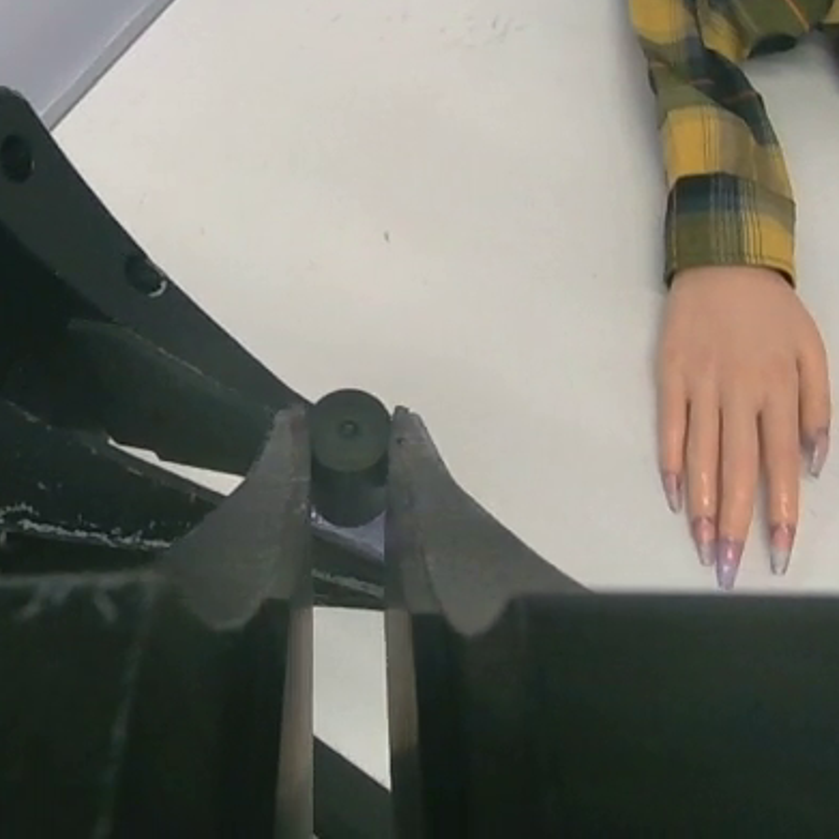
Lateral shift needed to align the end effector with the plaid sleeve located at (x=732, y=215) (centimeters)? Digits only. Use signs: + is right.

20.8

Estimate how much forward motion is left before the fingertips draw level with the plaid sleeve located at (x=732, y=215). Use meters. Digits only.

0.265

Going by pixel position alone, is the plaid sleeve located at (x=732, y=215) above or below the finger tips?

above

